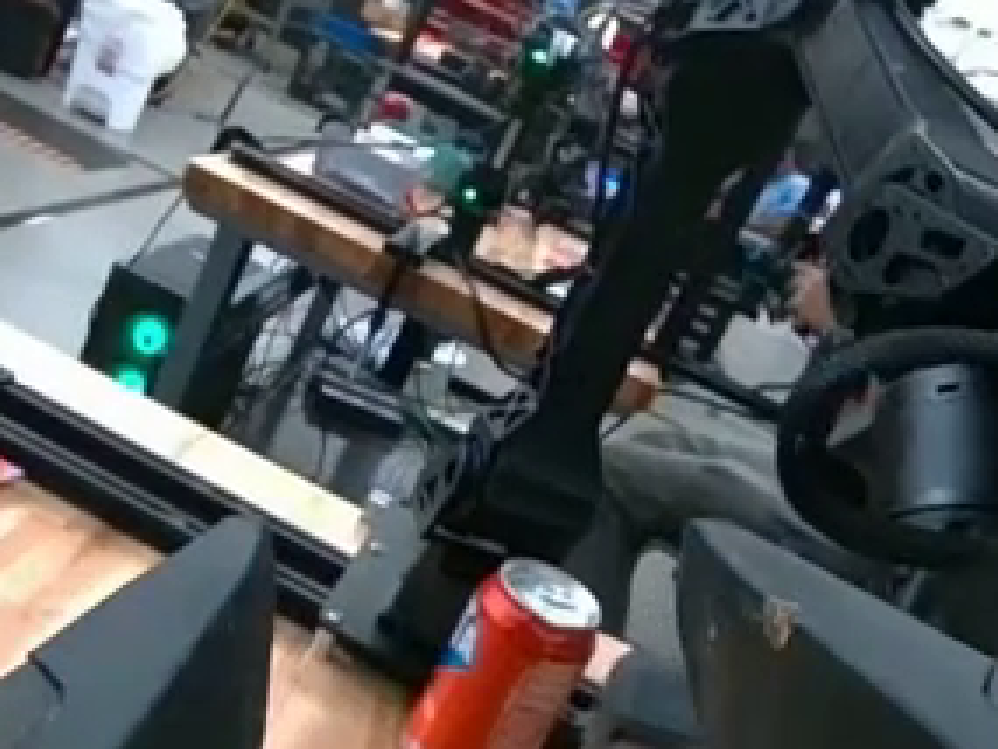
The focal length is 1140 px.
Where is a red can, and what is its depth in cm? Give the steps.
Position in the image: (523, 645)
Opposite edges: (441, 655), (555, 716)
Apparent size = √((555 - 441)² + (716 - 655)²) = 129 px
Real size ≈ 6.3 cm
Distance = focal length · real size / apparent size = 1140 · 6.3 / 129 = 55.7 cm
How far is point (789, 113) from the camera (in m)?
0.560
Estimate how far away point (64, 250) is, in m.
3.722
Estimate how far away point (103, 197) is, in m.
4.397
